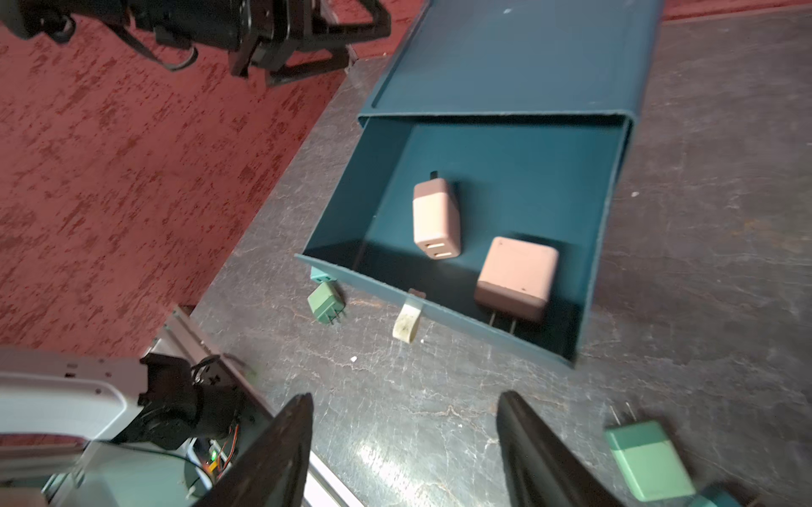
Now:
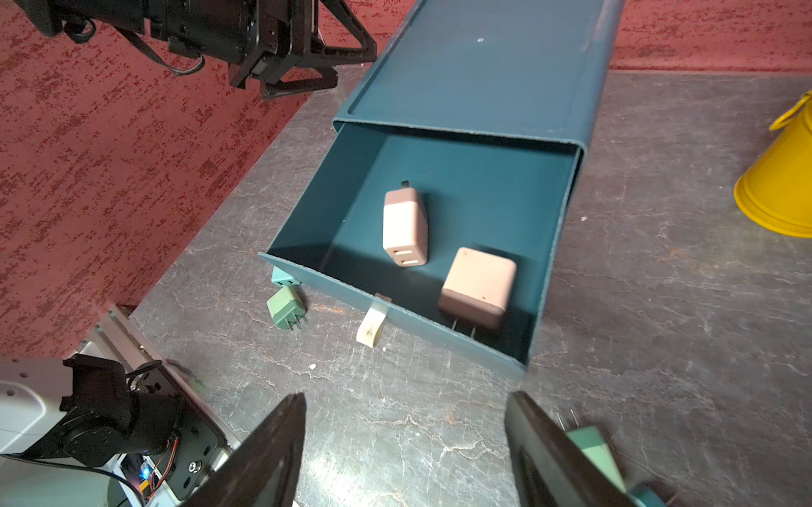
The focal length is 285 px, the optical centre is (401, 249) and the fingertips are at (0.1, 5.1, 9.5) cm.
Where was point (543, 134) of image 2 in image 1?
[584, 108]
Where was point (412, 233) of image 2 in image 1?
[443, 225]
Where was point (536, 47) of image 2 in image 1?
[573, 9]
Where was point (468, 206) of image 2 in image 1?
[503, 192]
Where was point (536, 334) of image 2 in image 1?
[584, 326]
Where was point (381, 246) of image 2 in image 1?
[413, 240]
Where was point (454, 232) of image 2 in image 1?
[489, 221]
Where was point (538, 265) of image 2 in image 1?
[584, 251]
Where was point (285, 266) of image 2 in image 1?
[320, 265]
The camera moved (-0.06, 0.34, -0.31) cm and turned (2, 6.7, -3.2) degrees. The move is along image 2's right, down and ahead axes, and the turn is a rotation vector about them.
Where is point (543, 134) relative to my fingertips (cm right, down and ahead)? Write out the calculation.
Same point in image 1: (584, 108)
Lens distortion: small
With the camera's turn undone = (584, 108) rotated by (-2, -6.7, 3.2) degrees = (544, 137)
Shift in y = 137 - 134 = 3 px, too small to triangulate
Depth by eye ≈ 16.3 cm
Right of the camera ≈ 8.2 cm
Down from the camera ≈ -6.1 cm
Offset = (right, down, depth) - fingertips = (8.2, -6.1, 16.3) - (0.1, 5.1, 9.5) = (8.1, -11.2, 6.8) cm
Would closing now pinch that exact spot? no
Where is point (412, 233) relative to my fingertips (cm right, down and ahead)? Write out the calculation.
Same point in image 1: (443, 225)
Lens distortion: small
With the camera's turn undone = (443, 225) rotated by (-2, -6.7, 3.2) degrees = (410, 237)
Shift in y = 237 - 233 = 4 px, too small to triangulate
Depth by eye ≈ 20.3 cm
Right of the camera = (x - centre x) * depth / focal length = (412 - 401) * 20.3 / 285 = 0.8 cm
Down from the camera = (y - centre y) * depth / focal length = (233 - 249) * 20.3 / 285 = -1.1 cm
Offset = (right, down, depth) - fingertips = (0.8, -1.1, 20.3) - (0.1, 5.1, 9.5) = (0.7, -6.2, 10.8) cm
Would closing now pinch that exact spot? no
